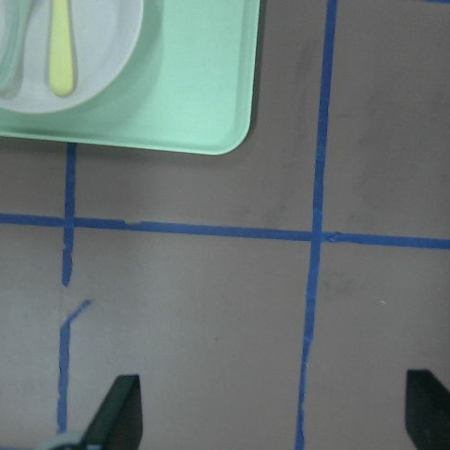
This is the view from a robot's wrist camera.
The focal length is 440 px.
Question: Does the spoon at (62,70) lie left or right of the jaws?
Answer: left

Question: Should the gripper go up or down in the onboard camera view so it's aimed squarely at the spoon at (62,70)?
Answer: up

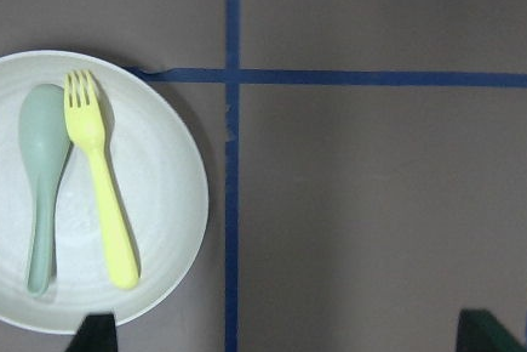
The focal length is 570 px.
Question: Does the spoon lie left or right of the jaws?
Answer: left

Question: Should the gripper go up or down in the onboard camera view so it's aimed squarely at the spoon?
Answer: up

